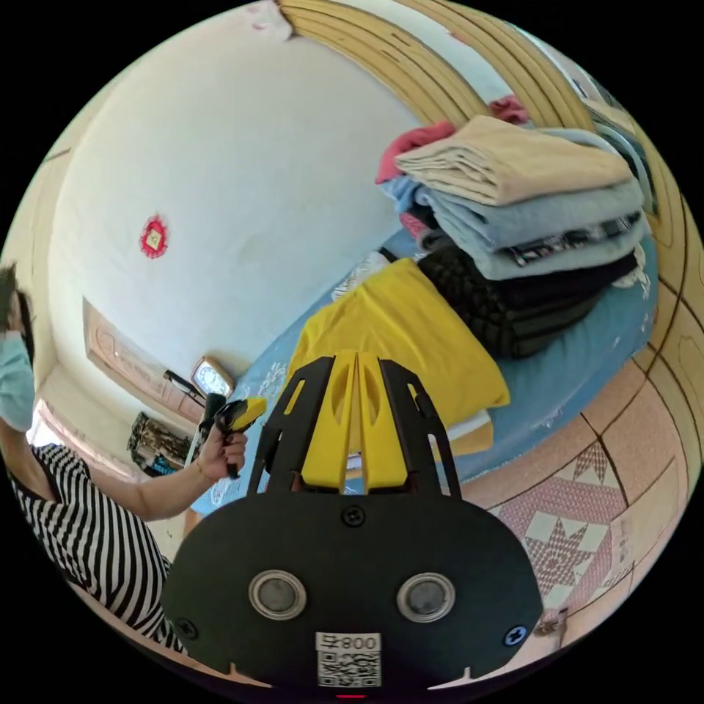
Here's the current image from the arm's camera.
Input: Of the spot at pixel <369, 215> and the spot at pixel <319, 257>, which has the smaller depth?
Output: spot at pixel <369, 215>
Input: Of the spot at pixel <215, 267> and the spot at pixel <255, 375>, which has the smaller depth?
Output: spot at pixel <215, 267>
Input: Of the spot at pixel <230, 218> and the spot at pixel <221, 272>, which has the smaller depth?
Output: spot at pixel <230, 218>
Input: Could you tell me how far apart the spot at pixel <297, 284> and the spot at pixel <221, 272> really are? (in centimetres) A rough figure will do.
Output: 48
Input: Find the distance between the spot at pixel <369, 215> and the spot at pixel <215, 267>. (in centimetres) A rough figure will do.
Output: 92
